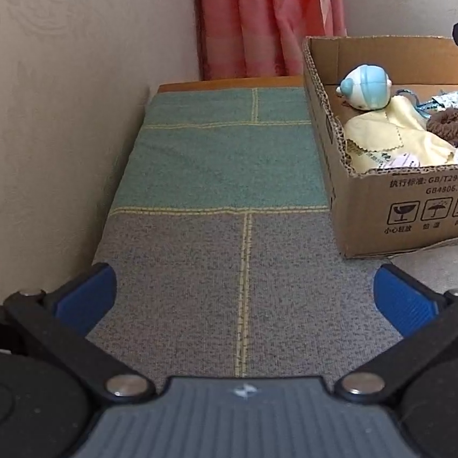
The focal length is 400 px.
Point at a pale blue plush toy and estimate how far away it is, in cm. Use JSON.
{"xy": [367, 88], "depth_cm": 36.7}
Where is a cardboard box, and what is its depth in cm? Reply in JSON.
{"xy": [394, 210], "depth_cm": 23.9}
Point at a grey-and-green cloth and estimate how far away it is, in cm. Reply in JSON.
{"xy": [236, 280], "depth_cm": 26.4}
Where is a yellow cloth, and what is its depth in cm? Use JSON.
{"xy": [394, 130], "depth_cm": 33.7}
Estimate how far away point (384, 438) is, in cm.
4.7
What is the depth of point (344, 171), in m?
0.234
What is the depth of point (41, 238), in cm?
24.3
